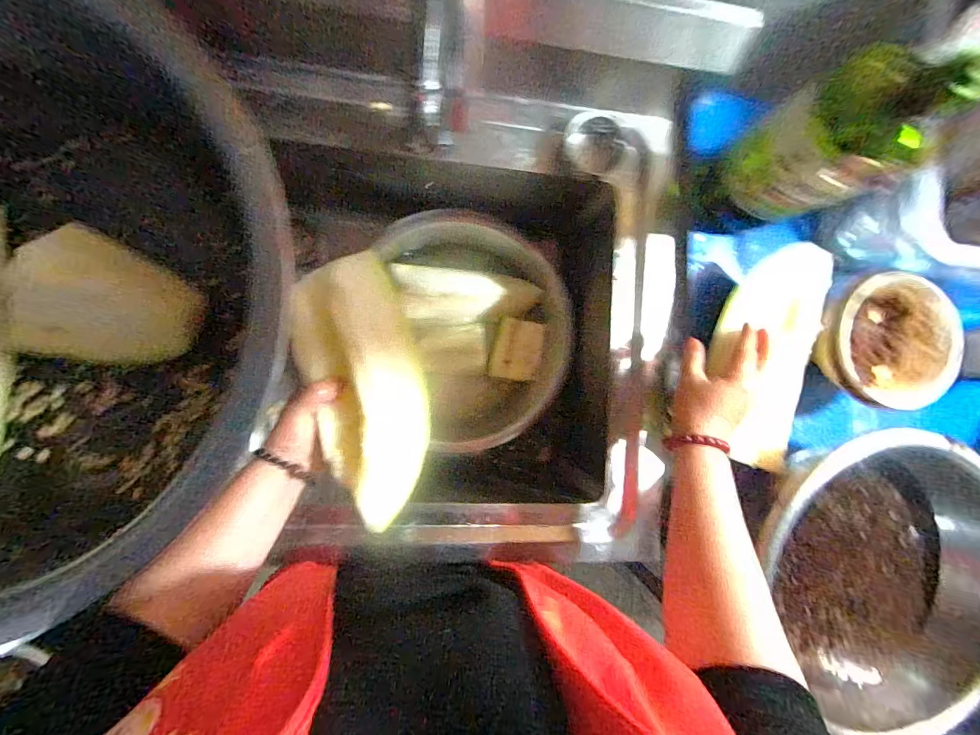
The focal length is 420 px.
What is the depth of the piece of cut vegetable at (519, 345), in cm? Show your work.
Edges: (523, 319), (510, 381)
Actual size: about 10.5 cm
Size in pixels = sqrt((523 - 510)^2 + (381 - 319)^2) = 63 px
Depth = focal length * actual size / size in pixels = 420 * 10.5 / 63 = 70.0 cm
